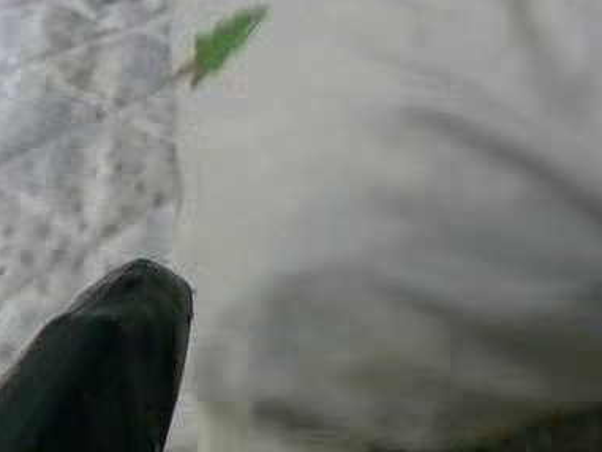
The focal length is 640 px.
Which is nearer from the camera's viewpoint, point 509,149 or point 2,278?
point 509,149

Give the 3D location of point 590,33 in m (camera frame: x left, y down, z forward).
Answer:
(-0.089, -0.059, 0.196)

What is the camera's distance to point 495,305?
19.8 cm

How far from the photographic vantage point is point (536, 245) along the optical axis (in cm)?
19.3

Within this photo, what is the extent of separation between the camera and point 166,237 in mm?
360

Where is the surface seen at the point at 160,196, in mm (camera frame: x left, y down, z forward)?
(82, -17, 388)

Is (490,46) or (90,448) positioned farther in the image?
(490,46)

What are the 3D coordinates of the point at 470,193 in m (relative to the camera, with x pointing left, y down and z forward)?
(-0.052, -0.010, 0.195)

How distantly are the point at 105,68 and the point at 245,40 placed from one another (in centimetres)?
26.8

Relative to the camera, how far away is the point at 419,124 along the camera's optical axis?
20.3 cm

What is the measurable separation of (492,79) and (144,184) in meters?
0.251

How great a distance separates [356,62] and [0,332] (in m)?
0.210

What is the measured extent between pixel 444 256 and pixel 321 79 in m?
0.079

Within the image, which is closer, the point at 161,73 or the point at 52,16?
the point at 161,73

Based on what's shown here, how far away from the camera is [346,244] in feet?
0.669

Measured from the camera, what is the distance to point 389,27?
0.228 m

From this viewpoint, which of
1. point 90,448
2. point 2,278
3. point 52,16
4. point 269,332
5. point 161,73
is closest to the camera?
point 90,448

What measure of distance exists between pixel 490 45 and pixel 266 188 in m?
0.088

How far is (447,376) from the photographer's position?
20.9 centimetres

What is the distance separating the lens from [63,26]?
22.24 inches

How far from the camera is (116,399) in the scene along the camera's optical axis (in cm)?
7.3

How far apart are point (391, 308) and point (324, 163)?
5.2 cm

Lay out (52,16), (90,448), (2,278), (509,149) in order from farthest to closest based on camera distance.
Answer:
(52,16) > (2,278) > (509,149) > (90,448)
